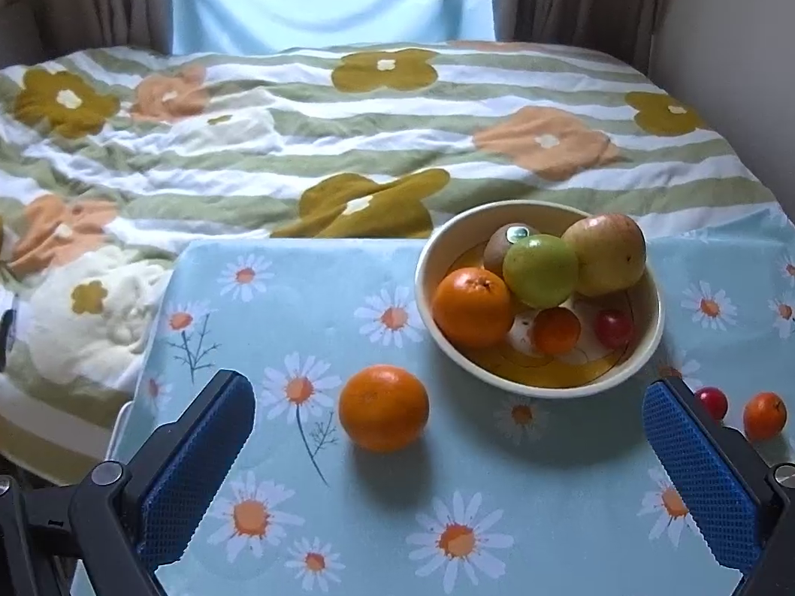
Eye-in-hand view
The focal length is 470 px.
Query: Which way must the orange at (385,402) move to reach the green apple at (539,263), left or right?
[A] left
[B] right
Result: B
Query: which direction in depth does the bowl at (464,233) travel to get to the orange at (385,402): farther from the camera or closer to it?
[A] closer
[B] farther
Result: A
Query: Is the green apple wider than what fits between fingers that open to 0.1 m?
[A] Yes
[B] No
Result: B
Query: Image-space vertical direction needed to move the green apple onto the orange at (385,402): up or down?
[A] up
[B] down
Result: B
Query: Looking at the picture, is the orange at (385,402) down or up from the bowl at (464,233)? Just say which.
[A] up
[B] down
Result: B
